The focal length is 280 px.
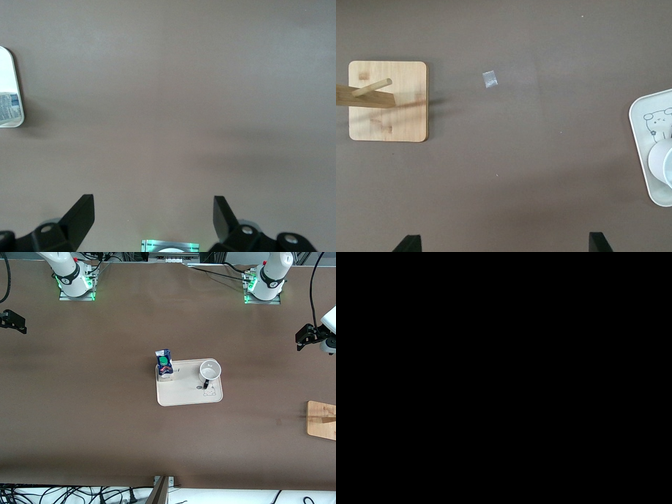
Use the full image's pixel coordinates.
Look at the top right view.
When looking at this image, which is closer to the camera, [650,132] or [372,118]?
[650,132]

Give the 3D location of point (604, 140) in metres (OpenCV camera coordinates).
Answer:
(0.196, 0.029, 0.542)

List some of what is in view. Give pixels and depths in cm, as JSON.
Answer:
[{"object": "wooden mug rack", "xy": [387, 100], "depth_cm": 55.4}, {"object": "small pale scrap", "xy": [490, 79], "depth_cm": 56.7}]

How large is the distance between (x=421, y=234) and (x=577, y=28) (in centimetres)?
52.1

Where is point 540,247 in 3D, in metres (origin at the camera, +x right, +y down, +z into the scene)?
(0.074, 0.247, 0.563)

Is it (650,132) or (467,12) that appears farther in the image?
(467,12)

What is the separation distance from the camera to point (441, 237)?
589 millimetres

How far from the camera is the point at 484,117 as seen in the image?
570mm

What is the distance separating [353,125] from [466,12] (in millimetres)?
323

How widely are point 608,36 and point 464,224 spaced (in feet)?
1.542

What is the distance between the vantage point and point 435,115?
0.583m

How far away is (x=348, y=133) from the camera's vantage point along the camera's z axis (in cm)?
60.8

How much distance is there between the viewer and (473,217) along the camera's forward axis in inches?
22.79

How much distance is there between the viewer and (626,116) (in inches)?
21.07

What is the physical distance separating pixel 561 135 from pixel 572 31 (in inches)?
8.04

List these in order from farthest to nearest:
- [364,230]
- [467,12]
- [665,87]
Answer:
[364,230] → [467,12] → [665,87]

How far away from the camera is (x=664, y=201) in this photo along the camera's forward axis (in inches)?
20.75

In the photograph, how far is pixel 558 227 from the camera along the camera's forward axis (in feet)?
1.828
